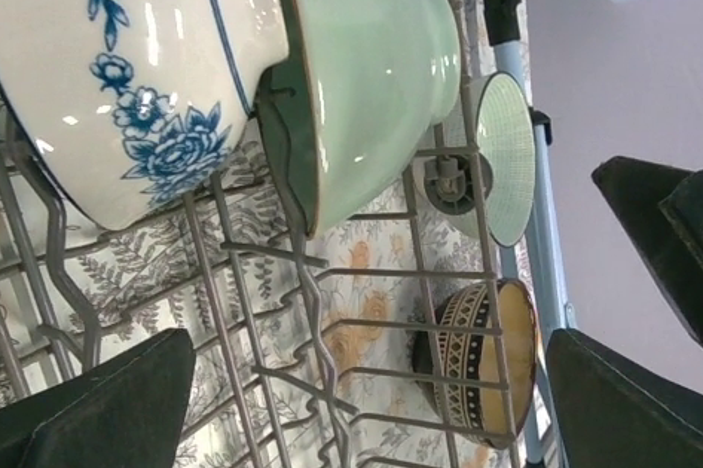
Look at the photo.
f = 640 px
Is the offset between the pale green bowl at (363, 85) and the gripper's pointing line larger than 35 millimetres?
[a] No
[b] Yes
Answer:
a
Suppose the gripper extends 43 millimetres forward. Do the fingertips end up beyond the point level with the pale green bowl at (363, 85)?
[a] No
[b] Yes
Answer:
a
